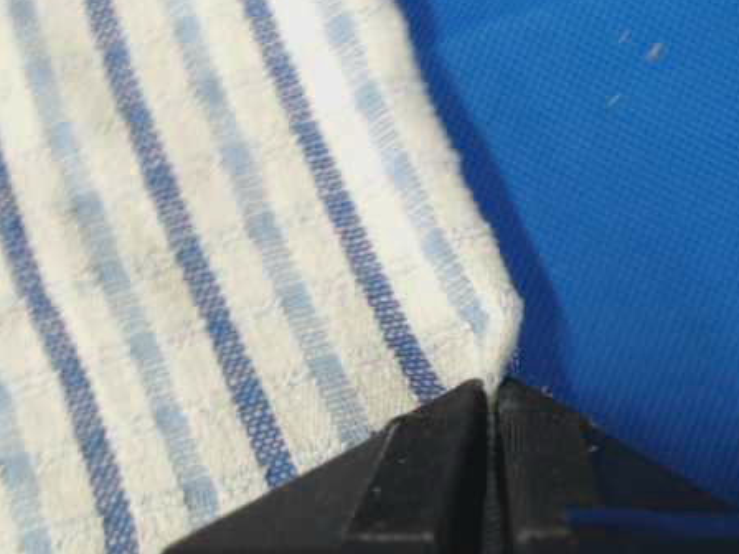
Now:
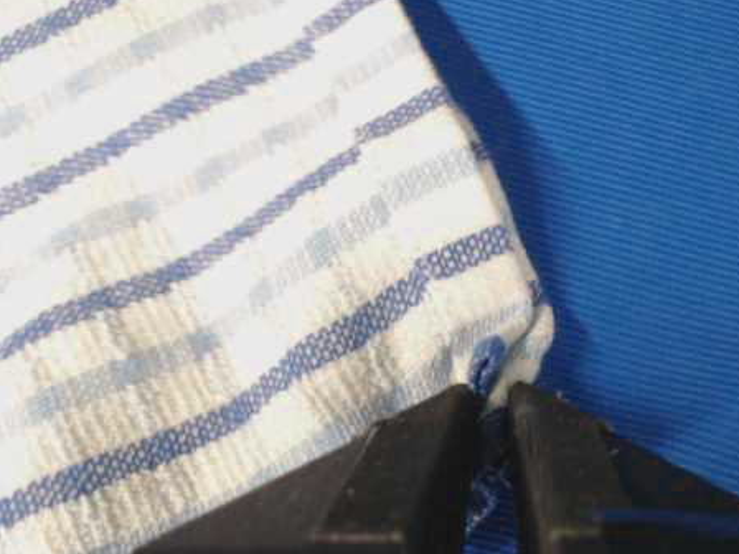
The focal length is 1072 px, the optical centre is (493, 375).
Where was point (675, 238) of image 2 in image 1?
out of view
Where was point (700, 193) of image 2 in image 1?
out of view
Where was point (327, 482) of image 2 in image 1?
on the gripper
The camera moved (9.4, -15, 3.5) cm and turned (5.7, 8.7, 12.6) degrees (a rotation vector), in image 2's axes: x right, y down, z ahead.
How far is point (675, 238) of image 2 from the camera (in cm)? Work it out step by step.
In image 1: out of view, so can't triangulate
Estimated depth ≈ 18.6 cm
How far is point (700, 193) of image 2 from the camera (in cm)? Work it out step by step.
In image 1: out of view, so can't triangulate
Estimated depth ≈ 18.9 cm
